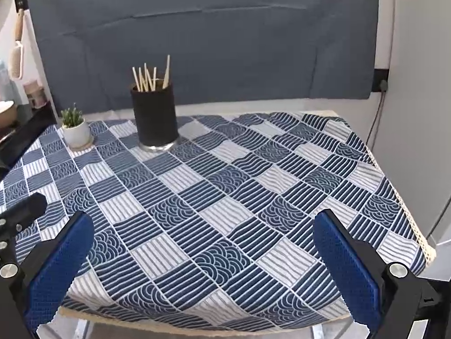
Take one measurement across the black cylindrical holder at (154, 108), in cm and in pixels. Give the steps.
Actual size: about 10.0 cm
Edges: (135, 116), (175, 111)
Size in the image = sqrt((175 - 135)^2 + (116 - 111)^2) = 40 px
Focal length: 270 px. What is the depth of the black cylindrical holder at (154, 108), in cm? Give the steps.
Depth = focal length * actual size / size in the image = 270 * 10.0 / 40 = 67.5 cm
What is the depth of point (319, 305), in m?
0.333
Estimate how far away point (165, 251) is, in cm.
43.3
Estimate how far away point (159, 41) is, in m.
0.801
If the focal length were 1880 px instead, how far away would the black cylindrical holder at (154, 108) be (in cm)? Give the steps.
Depth = focal length * actual size / size in the image = 1880 * 10.0 / 40 = 470.0 cm
